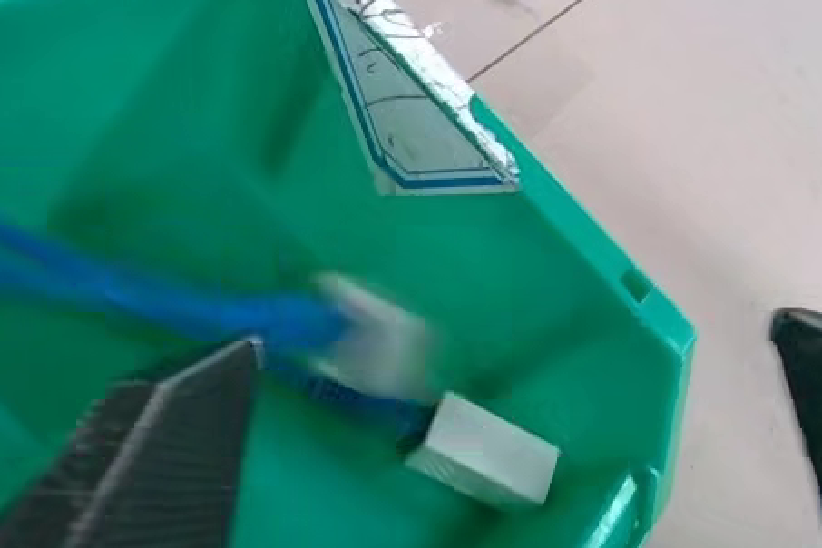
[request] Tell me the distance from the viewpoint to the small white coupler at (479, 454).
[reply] 195 millimetres
